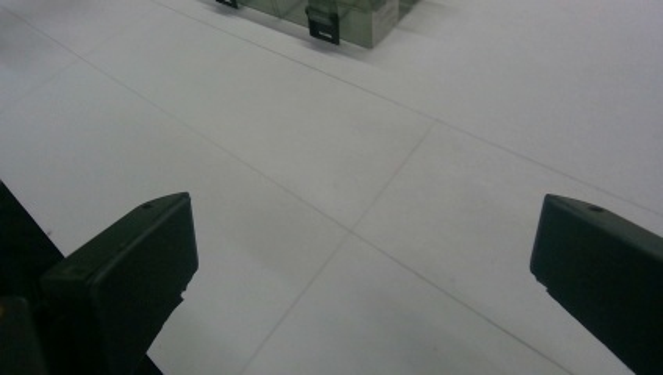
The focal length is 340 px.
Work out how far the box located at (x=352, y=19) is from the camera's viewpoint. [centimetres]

24.1 centimetres

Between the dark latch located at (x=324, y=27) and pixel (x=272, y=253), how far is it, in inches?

6.8 inches

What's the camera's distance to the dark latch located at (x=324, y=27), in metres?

0.254 metres

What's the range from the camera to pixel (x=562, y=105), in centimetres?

21.1 centimetres

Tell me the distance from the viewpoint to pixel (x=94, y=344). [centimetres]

5.6 centimetres

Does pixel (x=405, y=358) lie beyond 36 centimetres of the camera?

no

